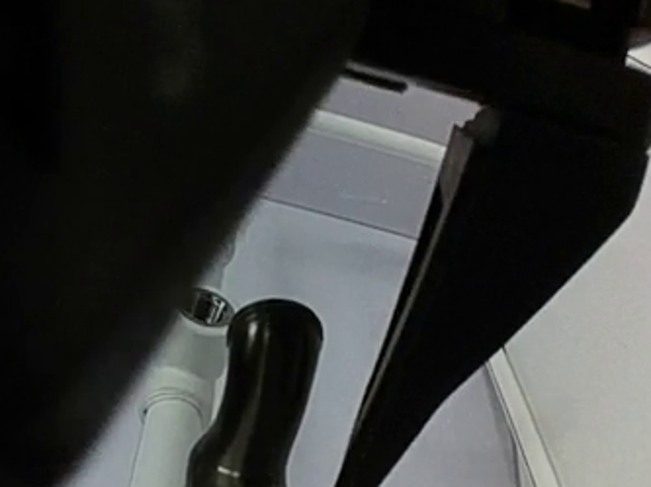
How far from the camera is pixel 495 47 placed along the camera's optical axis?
0.251 feet

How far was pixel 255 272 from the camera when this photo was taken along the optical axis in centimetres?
81.6

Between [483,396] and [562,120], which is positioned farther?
[483,396]

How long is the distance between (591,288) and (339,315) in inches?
12.07

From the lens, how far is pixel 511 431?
0.683 meters

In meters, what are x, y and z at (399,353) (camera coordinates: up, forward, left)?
(-0.016, 0.098, -0.011)

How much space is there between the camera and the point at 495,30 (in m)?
0.076

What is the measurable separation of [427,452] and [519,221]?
0.669 meters

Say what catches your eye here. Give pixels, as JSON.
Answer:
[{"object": "faucet", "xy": [257, 384]}]

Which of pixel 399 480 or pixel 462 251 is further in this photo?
pixel 399 480

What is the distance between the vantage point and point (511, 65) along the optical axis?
7.7cm

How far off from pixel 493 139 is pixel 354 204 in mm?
835

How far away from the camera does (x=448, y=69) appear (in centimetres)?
7.8

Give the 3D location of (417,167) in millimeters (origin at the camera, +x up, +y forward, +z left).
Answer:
(99, 862, -120)

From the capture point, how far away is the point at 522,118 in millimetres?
79

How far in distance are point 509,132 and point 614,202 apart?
1.8 centimetres

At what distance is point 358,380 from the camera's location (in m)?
0.750

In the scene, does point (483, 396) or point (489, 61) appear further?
point (483, 396)
